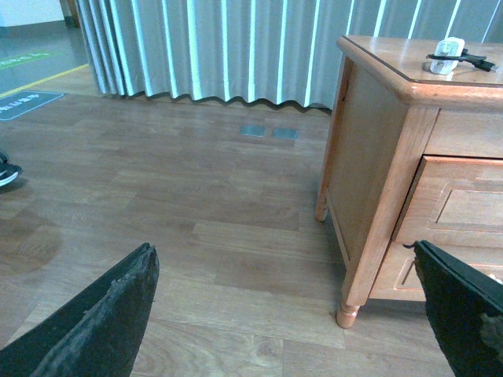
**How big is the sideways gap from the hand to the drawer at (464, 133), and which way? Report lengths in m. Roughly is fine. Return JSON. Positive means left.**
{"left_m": -0.26}

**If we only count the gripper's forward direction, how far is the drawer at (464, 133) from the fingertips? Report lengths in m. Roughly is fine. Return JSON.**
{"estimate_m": 0.30}

